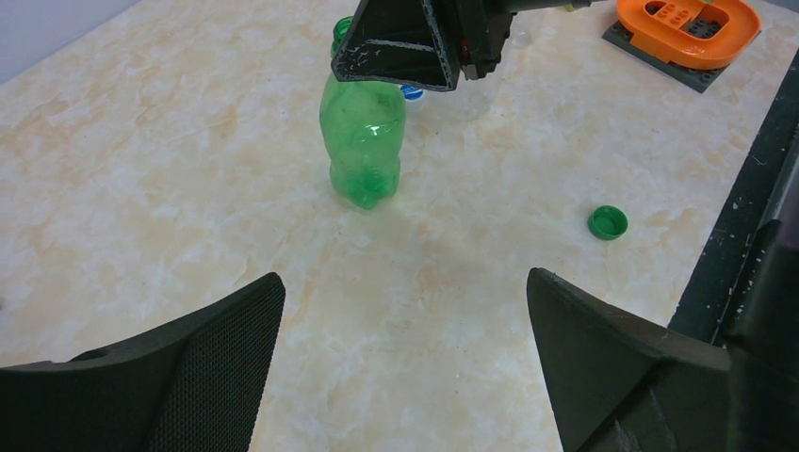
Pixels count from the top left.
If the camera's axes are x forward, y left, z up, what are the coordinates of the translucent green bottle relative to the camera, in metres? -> (0.286, 0.030, 0.059)
